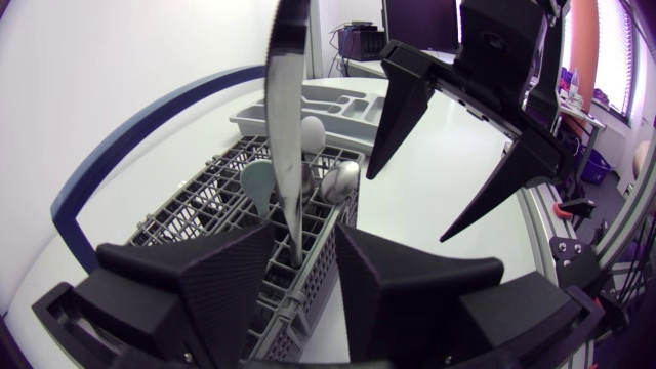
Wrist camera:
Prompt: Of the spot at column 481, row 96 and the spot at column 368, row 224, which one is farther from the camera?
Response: Measured from the camera, the farther of the spot at column 368, row 224 and the spot at column 481, row 96 is the spot at column 368, row 224.

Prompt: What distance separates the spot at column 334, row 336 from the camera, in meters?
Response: The distance from the camera to the spot at column 334, row 336 is 0.182 m.

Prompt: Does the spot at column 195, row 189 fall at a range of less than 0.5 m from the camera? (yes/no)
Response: yes

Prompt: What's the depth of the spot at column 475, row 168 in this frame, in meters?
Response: The spot at column 475, row 168 lies at roughly 0.381 m from the camera.

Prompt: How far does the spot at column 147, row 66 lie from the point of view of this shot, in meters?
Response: From the viewpoint of this photo, the spot at column 147, row 66 is 0.482 m away.

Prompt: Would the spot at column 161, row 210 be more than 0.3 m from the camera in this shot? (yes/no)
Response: no

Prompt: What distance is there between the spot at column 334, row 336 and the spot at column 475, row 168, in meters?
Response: A string stretched from the spot at column 334, row 336 to the spot at column 475, row 168 would measure 0.388 m.

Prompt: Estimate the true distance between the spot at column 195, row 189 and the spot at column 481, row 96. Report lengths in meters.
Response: The Euclidean distance from the spot at column 195, row 189 to the spot at column 481, row 96 measures 0.246 m.

